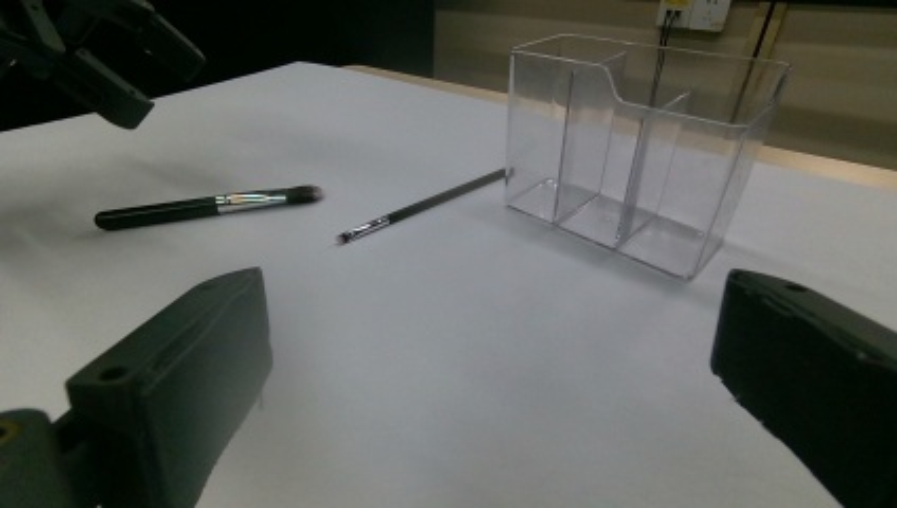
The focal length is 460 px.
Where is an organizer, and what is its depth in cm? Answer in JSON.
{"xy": [639, 119], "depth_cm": 21.9}
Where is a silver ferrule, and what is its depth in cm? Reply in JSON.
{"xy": [242, 202], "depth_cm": 31.5}
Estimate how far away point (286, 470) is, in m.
0.165
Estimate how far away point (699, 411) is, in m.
0.179
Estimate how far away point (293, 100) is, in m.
0.517
